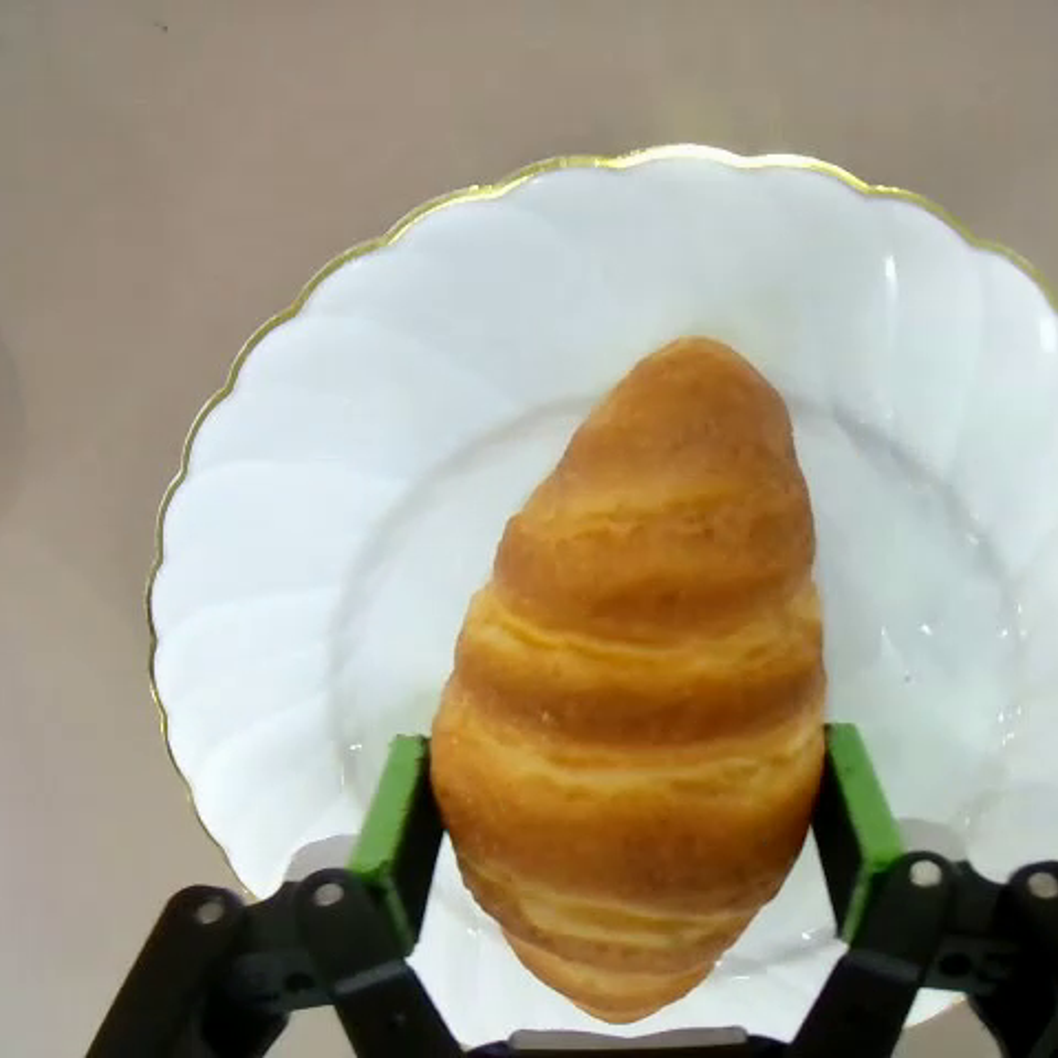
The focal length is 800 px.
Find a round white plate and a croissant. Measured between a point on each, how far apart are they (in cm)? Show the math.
Round white plate: at (1003, 571), depth ~ 13.2 cm
Croissant: at (627, 728), depth ~ 11.2 cm
Difference in the image plane ~ 7.3 cm
Depth difference = 13.2 - 11.2 = 2.0 cm
Total distance = sqrt(difference in the image plane**2 + depth difference**2) = sqrt(7.3**2 + 2.0**2) = 7.6 cm
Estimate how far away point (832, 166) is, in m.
0.120
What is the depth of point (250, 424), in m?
0.132
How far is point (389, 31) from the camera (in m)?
0.117
